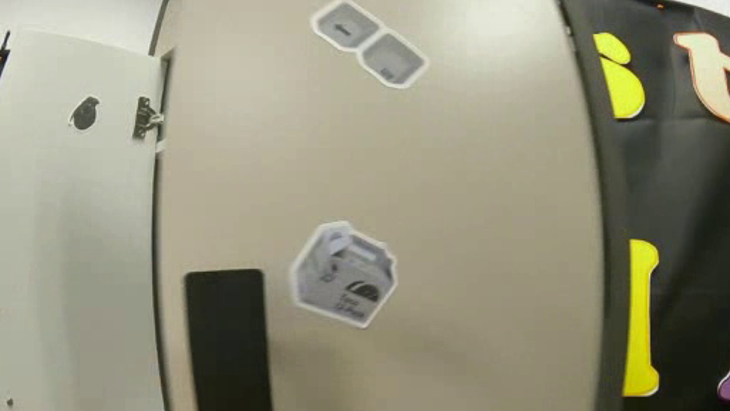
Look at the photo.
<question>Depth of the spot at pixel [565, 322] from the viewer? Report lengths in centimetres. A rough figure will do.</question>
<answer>about 24 centimetres</answer>
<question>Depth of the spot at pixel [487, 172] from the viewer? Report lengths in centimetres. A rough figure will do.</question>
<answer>about 25 centimetres</answer>
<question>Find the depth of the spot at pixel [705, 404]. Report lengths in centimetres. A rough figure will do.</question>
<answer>about 54 centimetres</answer>
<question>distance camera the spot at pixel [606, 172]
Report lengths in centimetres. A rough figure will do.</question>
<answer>about 25 centimetres</answer>
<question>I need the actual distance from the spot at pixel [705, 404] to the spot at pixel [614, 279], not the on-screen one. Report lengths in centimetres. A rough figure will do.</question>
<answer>about 68 centimetres</answer>
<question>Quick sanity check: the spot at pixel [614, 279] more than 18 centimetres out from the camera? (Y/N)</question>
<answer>Y</answer>
